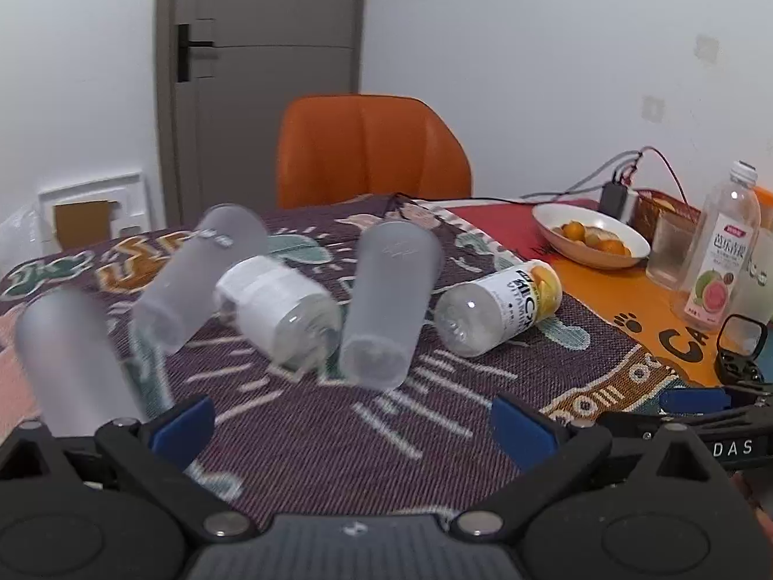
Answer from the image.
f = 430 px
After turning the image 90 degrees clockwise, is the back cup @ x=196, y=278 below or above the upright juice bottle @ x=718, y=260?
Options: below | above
above

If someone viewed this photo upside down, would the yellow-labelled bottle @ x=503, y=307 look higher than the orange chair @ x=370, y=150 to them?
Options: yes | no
yes

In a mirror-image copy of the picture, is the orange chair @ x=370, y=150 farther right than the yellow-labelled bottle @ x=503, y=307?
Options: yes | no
yes

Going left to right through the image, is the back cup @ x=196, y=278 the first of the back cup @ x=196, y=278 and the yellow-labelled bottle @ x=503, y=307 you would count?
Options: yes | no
yes

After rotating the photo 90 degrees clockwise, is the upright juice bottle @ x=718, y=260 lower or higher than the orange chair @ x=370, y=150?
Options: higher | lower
lower

